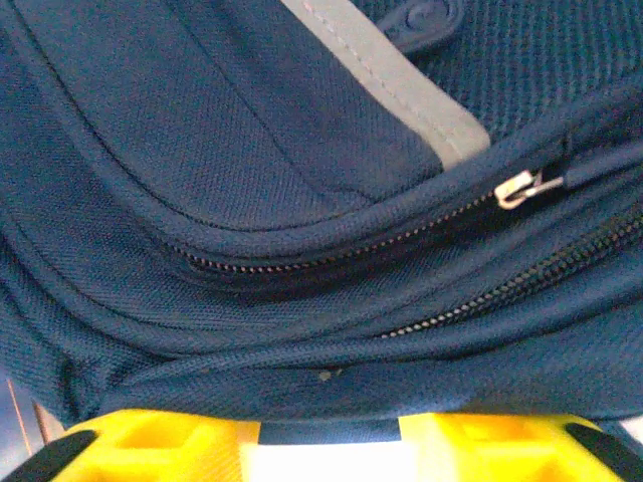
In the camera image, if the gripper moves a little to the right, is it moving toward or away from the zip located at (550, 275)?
toward
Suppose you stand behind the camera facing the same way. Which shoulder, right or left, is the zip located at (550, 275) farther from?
left
